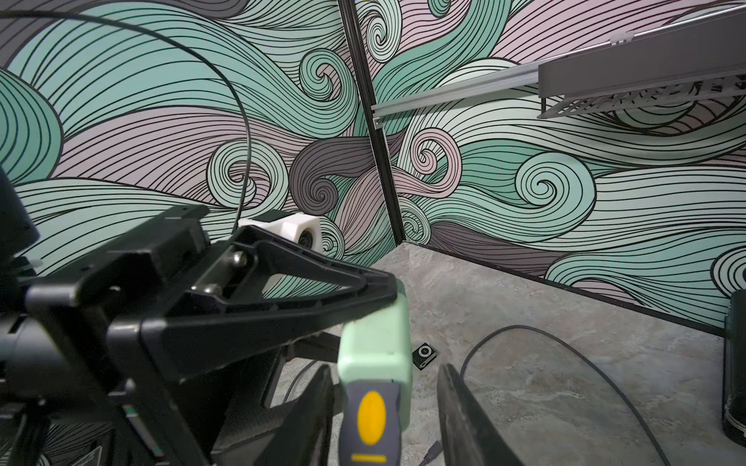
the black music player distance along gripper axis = 26 cm
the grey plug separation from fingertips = 2 cm
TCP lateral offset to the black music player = 7 cm to the right
